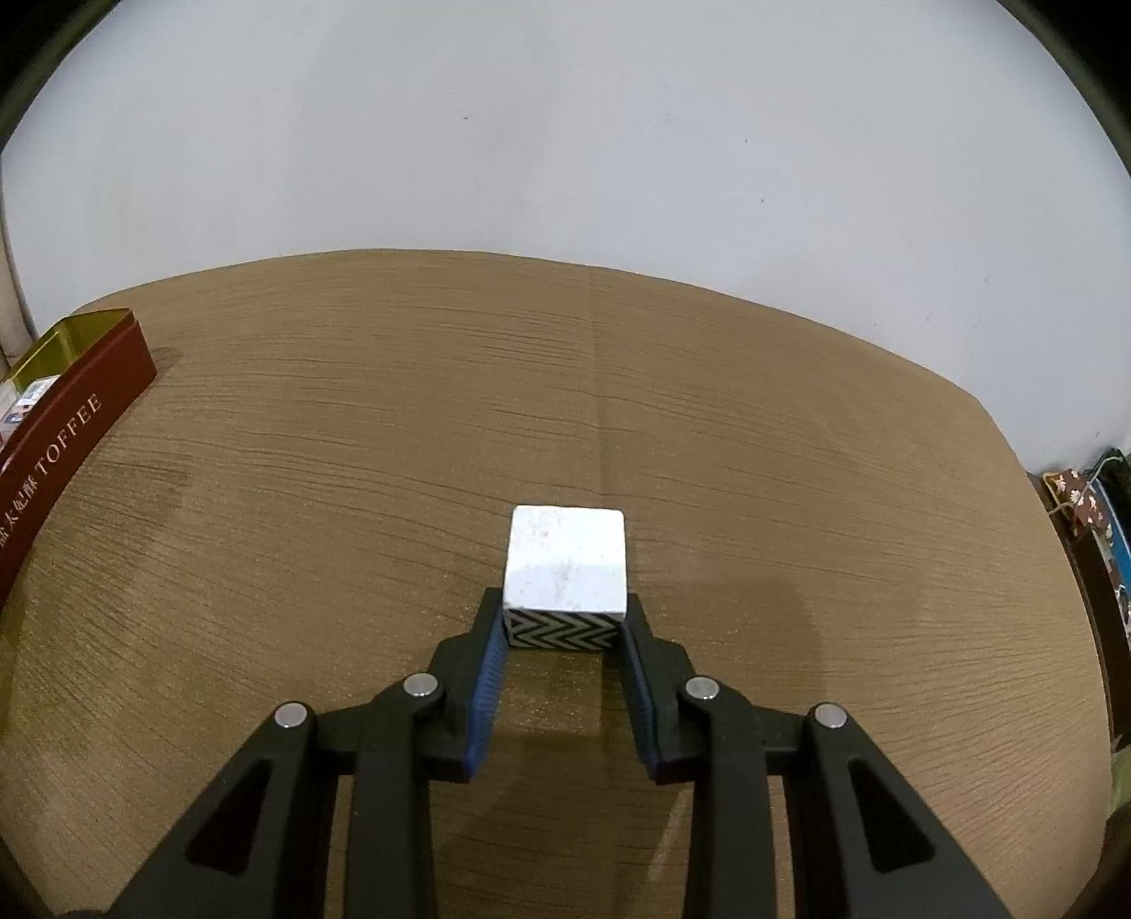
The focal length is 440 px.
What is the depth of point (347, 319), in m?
0.228
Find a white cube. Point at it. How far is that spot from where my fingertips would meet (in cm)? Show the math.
Where the fingertips would meet: pixel (563, 603), depth ≈ 12.9 cm
White cube: pixel (566, 566), depth ≈ 10.6 cm
Ahead = object depth - fingertip depth = 10.6 - 12.9 = -2.3 cm
Right of the fingertips ≈ 0.1 cm
Down from the fingertips ≈ -1.6 cm
Straight-line distance = sqrt(ahead^2 + right^2 + down^2) = sqrt((-2.3)^2 + 0.1^2 + (-1.6)^2) = 2.8 cm
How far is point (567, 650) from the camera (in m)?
0.119
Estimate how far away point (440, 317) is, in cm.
23.3
